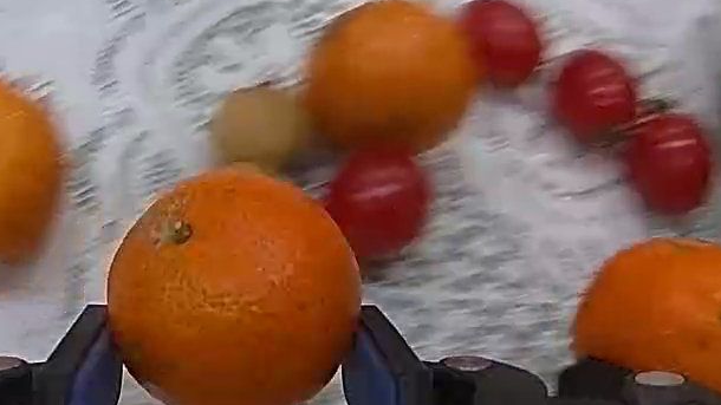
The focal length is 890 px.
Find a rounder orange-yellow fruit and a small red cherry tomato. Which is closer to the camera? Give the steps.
Rounder orange-yellow fruit: pixel (233, 287), depth ~ 12.8 cm
Small red cherry tomato: pixel (377, 202), depth ~ 22.4 cm
Depths: 12.8 < 22.4
Closer to the camera: rounder orange-yellow fruit
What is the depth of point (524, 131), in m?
0.275
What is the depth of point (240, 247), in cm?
13.2
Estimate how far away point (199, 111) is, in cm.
25.9
